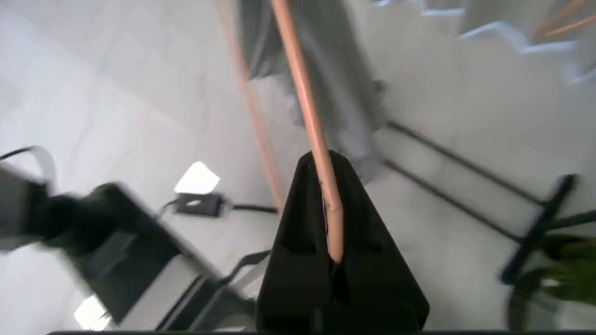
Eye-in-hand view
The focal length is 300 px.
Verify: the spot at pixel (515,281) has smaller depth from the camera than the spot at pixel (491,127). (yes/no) Yes
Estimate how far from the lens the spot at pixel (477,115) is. 1.083 meters
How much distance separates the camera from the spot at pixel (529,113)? 1.032 meters
